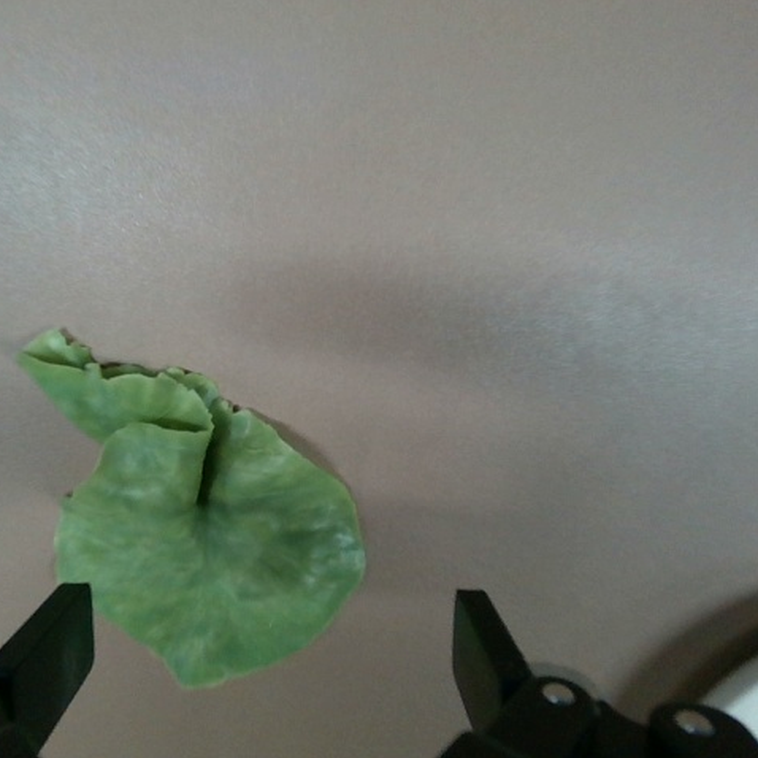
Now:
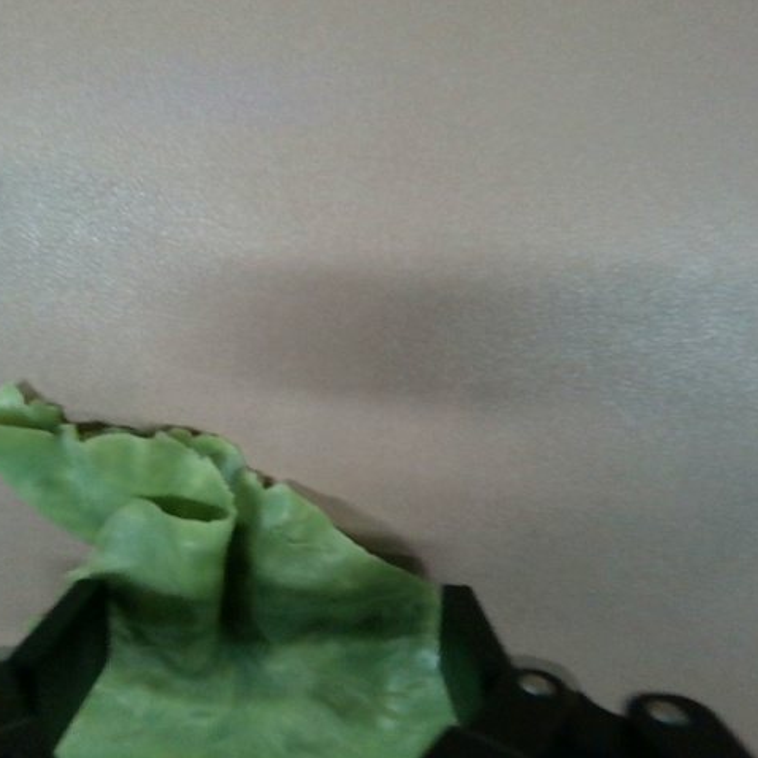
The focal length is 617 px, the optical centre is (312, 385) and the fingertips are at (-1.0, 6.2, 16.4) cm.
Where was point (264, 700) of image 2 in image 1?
[224, 561]
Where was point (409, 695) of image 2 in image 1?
[326, 562]
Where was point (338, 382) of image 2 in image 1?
[289, 342]
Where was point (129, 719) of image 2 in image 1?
[127, 569]
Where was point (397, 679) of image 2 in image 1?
[318, 551]
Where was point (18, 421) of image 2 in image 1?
[59, 360]
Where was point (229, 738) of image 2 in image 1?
[198, 586]
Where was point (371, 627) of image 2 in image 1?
[303, 512]
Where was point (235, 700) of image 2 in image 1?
[204, 560]
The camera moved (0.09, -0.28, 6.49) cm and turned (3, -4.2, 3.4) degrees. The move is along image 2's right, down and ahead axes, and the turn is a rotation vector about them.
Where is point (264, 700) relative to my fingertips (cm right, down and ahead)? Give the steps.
Same point in image 1: (224, 561)
Lens distortion: small
Corrected for the turn = (224, 561) rotated by (-3, 4.2, -3.4) degrees = (280, 599)
Shift in y = 599 − 700 = -101 px
Pixels from centre = 599 − 385 = 214 px
Depth = (focal length × move down − pixels from centre × move ahead) ÷ shift = (617 × (-0.28) − 214 × 6.49) ÷ (-101) = (-172.76 − 1388.86) ÷ (-101) = -1561.62 ÷ (-101) = 15.5 cm
Right of the camera = (x − centre x) × depth ÷ focal length = (264 − 312) × 15.5 ÷ 617 = -1.2 cm
Down from the camera = (y − centre y) × depth ÷ focal length = (700 − 385) × 15.5 ÷ 617 = 7.9 cm
Offset = (right, down, depth) − fingertips = (-1.2, 7.9, 15.5) − (-1.0, 6.2, 16.4) = (-0.2, 1.7, -0.9) cm
Between the fingers? maybe
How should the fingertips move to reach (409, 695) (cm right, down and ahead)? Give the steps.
Same point in image 1: (326, 562)
Lens distortion: small
Corrected for the turn = (326, 562) rotated by (-3, 4.2, -3.4) degrees = (384, 596)
Shift in y = 596 − 695 = -99 px
Pixels from centre = 596 − 385 = 211 px
Depth = (focal length × move down − pixels from centre × move ahead) ÷ shift = (617 × (-0.28) − 211 × 6.49) ÷ (-99) = (-172.76 − 1369.39) ÷ (-99) = -1542.15 ÷ (-99) = 15.6 cm
Right of the camera = (x − centre x) × depth ÷ focal length = (409 − 312) × 15.6 ÷ 617 = 2.5 cm
Down from the camera = (y − centre y) × depth ÷ focal length = (695 − 385) × 15.6 ÷ 617 = 7.8 cm
Offset = (right, down, depth) − fingertips = (2.5, 7.8, 15.6) − (-1.0, 6.2, 16.4) = (3.5, 1.6, -0.8) cm
Between the fingers? maybe
